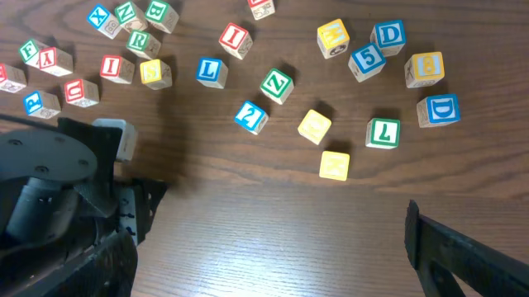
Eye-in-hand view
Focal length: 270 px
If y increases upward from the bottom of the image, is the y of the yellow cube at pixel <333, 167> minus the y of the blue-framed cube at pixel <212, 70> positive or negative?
negative
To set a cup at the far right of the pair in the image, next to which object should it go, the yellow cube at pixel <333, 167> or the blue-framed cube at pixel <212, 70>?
the yellow cube
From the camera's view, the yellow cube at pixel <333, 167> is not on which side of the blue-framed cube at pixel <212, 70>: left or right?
left
